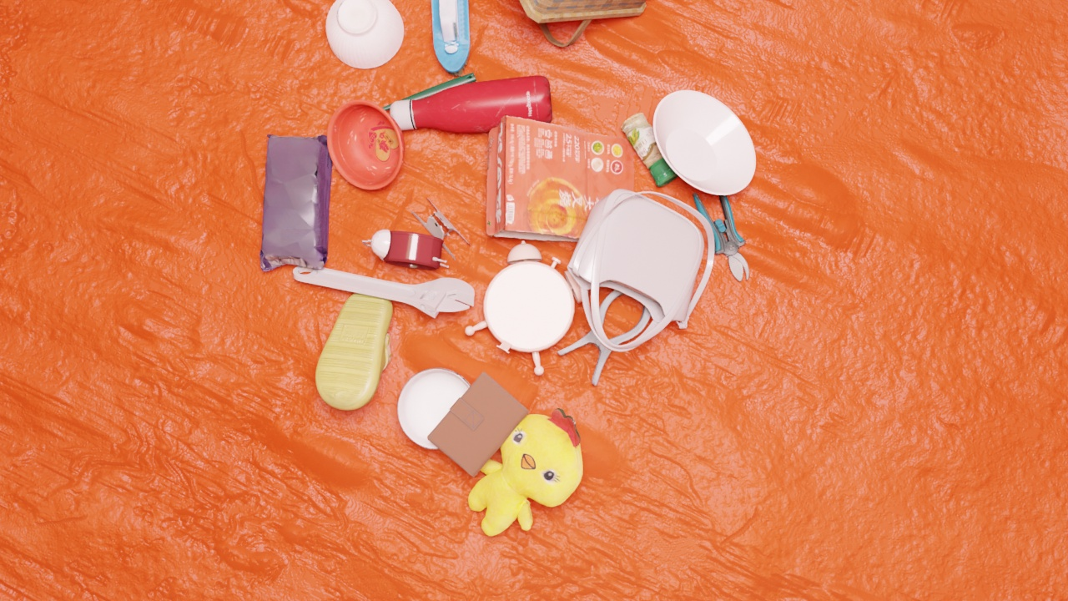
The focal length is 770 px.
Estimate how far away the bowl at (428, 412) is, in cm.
109.7
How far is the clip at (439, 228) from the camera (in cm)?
113.3
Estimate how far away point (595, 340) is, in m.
1.109
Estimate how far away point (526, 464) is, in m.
1.032
